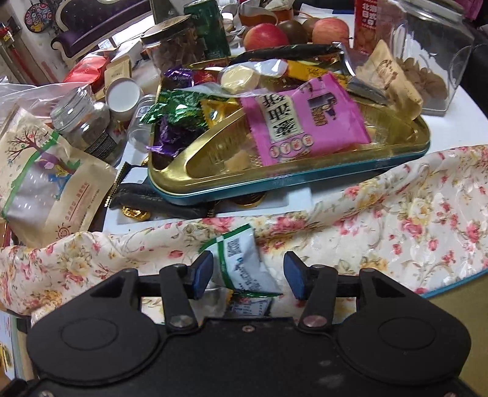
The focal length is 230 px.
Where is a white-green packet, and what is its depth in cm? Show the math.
Location: (239, 269)
Endpoints: (223, 234), (249, 291)
Size in pixels = √((249 - 223)² + (291 - 234)²) = 63 px
Actual size ≈ 4.8 cm
Distance = focal length · actual size / size in pixels = 230 · 4.8 / 63 = 17.5 cm
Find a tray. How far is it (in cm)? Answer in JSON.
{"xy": [194, 178], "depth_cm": 17.4}
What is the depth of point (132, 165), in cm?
25.3
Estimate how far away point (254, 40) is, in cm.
29.1
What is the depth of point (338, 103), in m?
0.180
